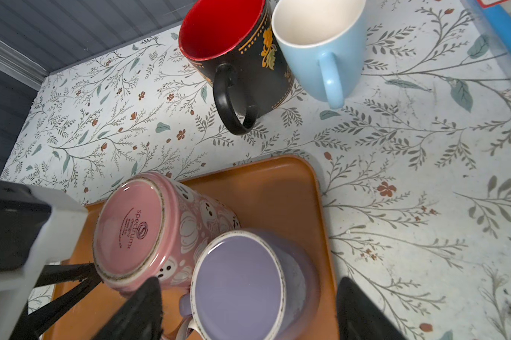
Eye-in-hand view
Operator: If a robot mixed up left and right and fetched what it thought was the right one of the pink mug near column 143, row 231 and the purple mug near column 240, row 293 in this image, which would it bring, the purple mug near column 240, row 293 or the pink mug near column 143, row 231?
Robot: the pink mug
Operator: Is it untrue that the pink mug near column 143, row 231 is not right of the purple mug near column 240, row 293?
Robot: no
